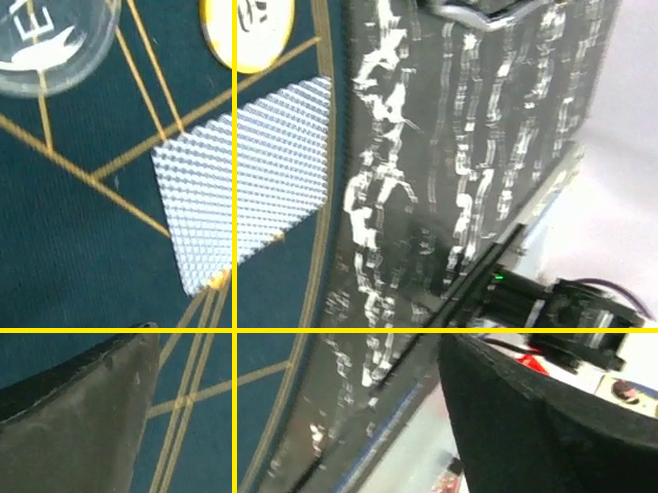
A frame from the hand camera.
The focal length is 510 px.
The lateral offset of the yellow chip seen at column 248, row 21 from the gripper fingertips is 16 millimeters to the left.
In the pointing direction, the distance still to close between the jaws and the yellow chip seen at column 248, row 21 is 91 millimeters.
